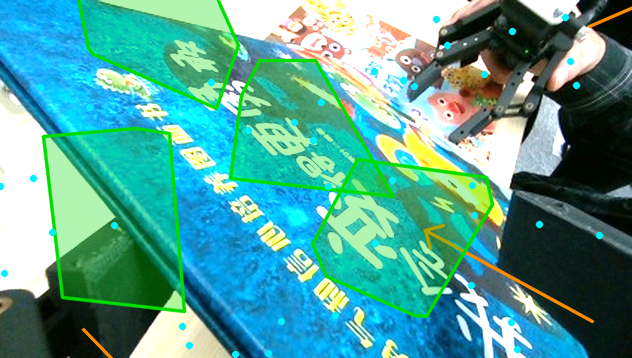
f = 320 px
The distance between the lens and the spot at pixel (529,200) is 8 cm.
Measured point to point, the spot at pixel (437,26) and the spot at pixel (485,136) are 24 cm apart.
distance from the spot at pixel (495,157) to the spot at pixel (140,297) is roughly 39 cm
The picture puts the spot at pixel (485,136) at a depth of 33 cm.
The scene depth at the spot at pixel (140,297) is 7 cm.
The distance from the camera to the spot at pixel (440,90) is 35 cm.
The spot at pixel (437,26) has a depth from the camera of 47 cm.
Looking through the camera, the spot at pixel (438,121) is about 32 cm away.
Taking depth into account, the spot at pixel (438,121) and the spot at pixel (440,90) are 5 cm apart.
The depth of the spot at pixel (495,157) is 37 cm.
